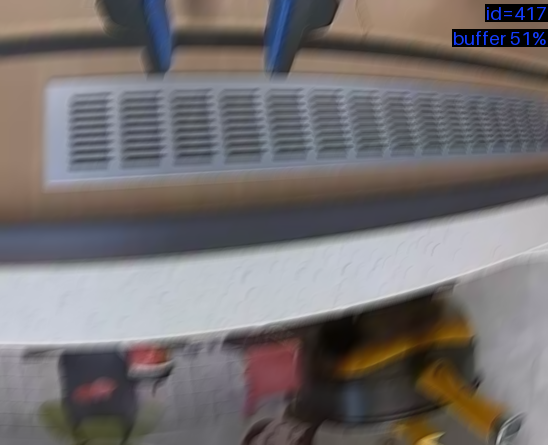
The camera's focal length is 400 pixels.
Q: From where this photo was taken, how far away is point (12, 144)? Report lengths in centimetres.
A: 23.8 centimeters
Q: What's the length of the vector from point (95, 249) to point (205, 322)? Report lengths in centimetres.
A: 8.9 centimeters
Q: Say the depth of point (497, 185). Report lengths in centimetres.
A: 38.8 centimeters
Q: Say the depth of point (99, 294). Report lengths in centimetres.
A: 22.8 centimeters
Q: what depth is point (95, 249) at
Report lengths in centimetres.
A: 25.3 centimeters
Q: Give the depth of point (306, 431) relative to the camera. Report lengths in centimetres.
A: 87.6 centimeters
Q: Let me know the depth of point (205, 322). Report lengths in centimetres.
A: 24.8 centimeters
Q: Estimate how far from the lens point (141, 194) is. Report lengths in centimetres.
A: 26.7 centimeters
